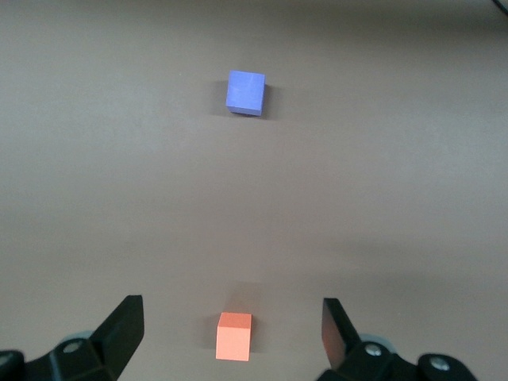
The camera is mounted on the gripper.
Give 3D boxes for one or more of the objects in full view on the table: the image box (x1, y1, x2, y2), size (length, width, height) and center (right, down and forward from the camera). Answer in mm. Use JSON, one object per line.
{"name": "orange cube", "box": [216, 312, 252, 361], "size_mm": [72, 60, 55], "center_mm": [-37, 274, 584]}

